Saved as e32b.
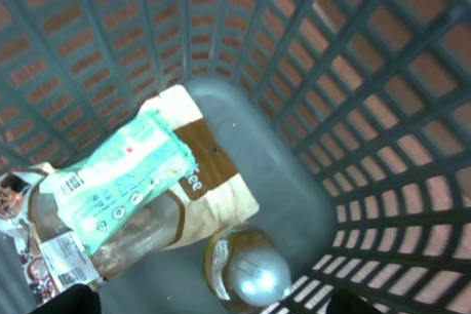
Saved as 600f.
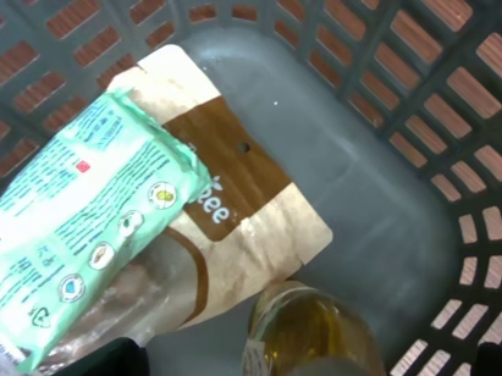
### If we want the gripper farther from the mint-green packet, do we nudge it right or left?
right

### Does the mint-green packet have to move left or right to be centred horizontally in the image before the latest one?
right

